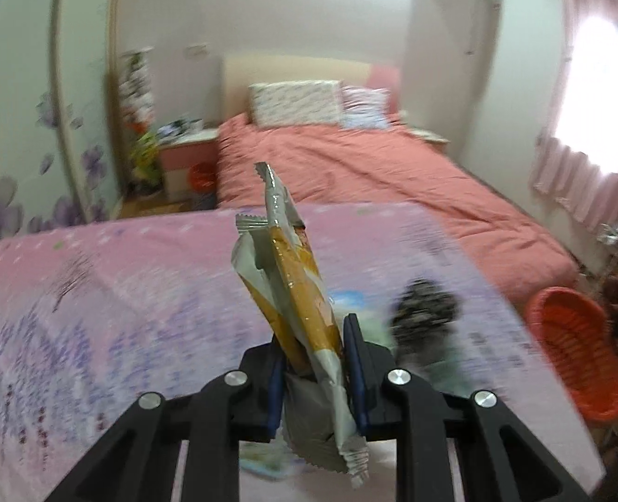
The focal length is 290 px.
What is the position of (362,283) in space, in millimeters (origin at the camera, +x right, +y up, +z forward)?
(68, -41, 354)

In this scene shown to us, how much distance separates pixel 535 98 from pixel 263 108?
2.439m

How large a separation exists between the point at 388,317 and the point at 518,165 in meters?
2.804

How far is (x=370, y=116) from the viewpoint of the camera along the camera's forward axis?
79.10 inches

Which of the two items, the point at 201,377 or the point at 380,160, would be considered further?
the point at 380,160

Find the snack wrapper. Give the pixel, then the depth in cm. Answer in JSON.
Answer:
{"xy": [294, 296], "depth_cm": 9.2}

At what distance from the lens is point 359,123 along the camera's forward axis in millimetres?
1971

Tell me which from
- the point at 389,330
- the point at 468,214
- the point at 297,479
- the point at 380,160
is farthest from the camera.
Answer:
the point at 380,160

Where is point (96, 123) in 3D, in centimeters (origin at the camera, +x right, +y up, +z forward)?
(-138.2, 82.7, 132.9)

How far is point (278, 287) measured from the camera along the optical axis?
98 mm

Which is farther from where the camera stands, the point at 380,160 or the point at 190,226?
the point at 380,160

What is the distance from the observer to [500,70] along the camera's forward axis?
6.503 ft

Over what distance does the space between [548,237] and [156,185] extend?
2.488 meters

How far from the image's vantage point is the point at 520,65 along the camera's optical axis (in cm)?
174.1

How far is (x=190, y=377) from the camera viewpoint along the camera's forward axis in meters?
0.233

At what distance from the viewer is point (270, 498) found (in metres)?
0.154

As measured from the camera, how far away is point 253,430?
0.198ft

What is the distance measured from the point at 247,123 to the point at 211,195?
0.550 meters
